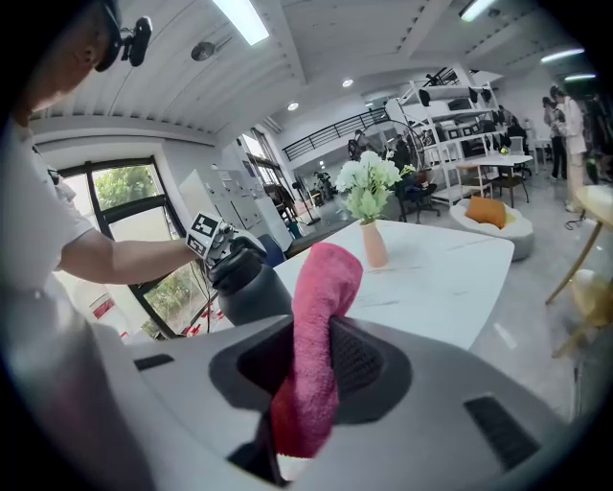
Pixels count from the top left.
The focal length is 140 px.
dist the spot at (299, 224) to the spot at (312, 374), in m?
3.913 m

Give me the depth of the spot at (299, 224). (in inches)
154.7 in

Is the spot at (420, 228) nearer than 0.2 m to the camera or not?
no

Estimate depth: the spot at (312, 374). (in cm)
7.5 cm

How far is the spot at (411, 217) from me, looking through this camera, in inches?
83.9 in

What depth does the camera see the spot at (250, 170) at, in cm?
320.8 cm

